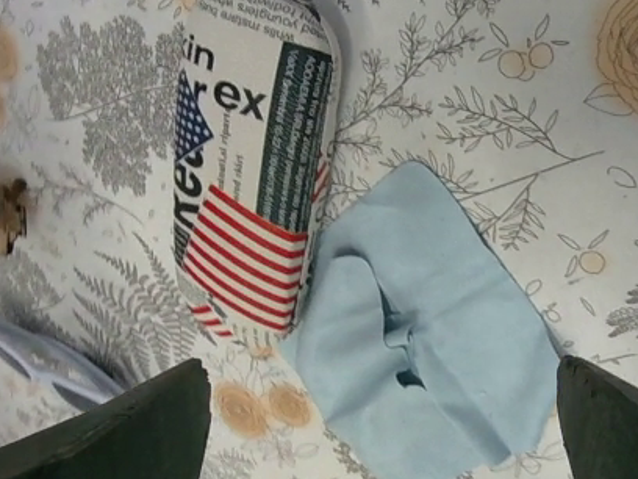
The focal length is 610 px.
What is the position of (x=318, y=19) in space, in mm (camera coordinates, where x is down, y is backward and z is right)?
(-79, -229, 0)

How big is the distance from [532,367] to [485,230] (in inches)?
2.40

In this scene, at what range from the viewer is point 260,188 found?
24.8cm

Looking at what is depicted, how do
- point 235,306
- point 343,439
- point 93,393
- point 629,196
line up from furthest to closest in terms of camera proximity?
point 93,393 > point 343,439 > point 235,306 > point 629,196

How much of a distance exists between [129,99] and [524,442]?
0.251 meters

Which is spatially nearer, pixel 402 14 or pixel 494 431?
pixel 402 14

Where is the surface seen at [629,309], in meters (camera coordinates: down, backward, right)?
(0.026, -0.216, 0.116)

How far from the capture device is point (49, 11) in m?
0.329

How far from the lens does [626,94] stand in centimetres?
19.4

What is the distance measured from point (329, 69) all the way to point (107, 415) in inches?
6.26

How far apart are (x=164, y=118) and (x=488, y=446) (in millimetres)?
220

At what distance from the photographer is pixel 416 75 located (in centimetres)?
23.3

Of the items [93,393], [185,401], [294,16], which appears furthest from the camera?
[93,393]

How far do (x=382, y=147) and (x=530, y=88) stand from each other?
2.54 inches

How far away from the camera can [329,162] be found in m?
0.258

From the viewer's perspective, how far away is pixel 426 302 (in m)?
0.265

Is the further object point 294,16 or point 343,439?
point 343,439

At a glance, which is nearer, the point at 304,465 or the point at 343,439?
the point at 343,439

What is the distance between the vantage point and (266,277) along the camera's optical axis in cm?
26.8

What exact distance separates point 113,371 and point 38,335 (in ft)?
0.231

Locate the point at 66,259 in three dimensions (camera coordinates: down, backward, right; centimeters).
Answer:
(1.3, -40.5, -15.8)

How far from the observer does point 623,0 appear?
0.186 meters

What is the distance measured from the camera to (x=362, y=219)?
0.881 ft
